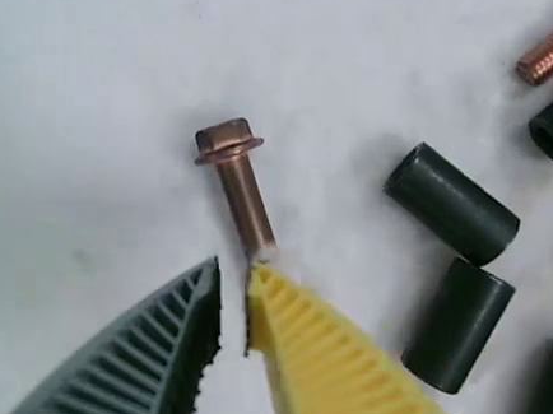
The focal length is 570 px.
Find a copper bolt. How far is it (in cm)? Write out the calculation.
Pixel: (241, 194)
Edges: (215, 125), (275, 238)
Span in the image = sqrt((275 - 215)^2 + (238 - 125)^2) = 128 px
Physical span: about 3.7 cm
Distance from the camera = focal length * physical span / span in the image = 570 * 3.7 / 128 = 16.5 cm
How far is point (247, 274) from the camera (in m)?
0.17
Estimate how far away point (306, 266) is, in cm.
17.2
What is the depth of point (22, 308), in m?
0.18
